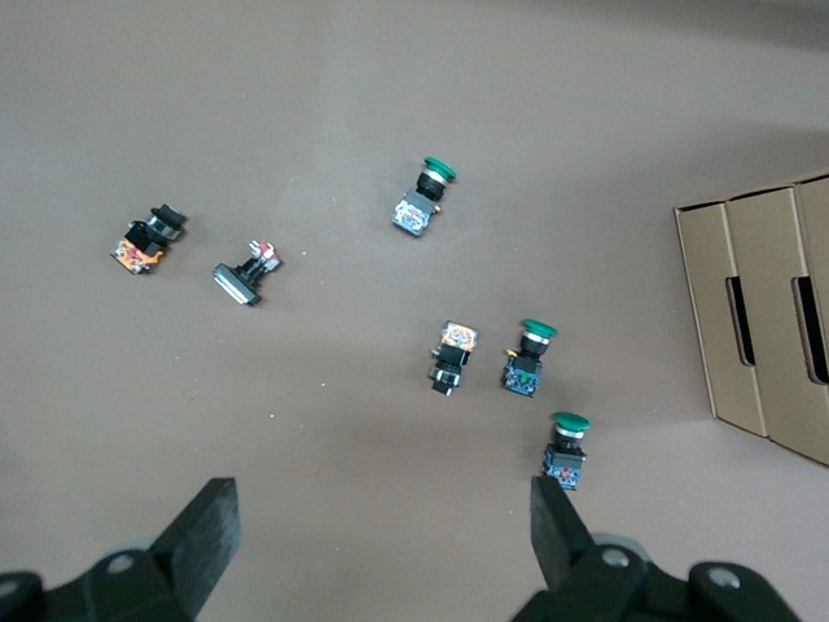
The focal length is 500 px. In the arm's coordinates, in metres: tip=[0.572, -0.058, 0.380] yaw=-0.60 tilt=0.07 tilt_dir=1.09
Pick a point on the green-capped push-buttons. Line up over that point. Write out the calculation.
Green-capped push-buttons: at (533, 358)
Where the gripper would land: (407, 352)
Error right in the image: about 0.133 m
Error up in the image: about -0.007 m
Image right, in the arm's axes = (cos(yaw), sin(yaw)) = (cos(-0.60), sin(-0.60)) = (0.825, -0.565)
Image up, in the arm's axes = (-sin(yaw), cos(yaw)) = (0.565, 0.825)
Move = error right * image right + error up * image up = 0.133 * (0.825, -0.565) + (-0.007) * (0.565, 0.825) = (0.106, -0.081) m
Goal = tip + move = (0.572, -0.058) + (0.106, -0.081) = (0.678, -0.139) m
Distance to move = sqrt(0.106^2 + (-0.081)^2) = 0.133 m
Lined up before moving (within 0.02 m)? 0.133 >= 0.02, so no
